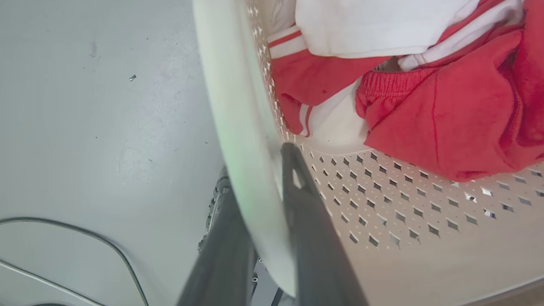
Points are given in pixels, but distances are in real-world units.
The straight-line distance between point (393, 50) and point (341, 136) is 10.1 cm.
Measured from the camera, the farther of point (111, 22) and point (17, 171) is point (17, 171).
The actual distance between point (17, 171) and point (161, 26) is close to 33.3 cm.
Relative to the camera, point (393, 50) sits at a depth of 21.7 cm.
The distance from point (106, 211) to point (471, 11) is 55.0 cm.
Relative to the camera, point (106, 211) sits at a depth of 47.6 cm.
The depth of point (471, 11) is 21.2 cm.
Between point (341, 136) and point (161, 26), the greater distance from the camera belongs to point (161, 26).
